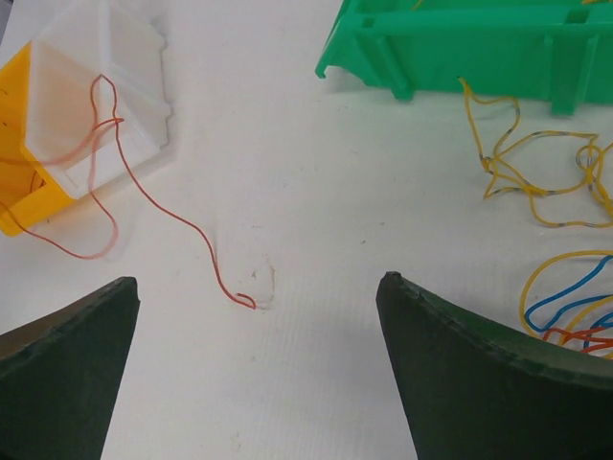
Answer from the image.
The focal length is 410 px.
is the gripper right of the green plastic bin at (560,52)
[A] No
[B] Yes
A

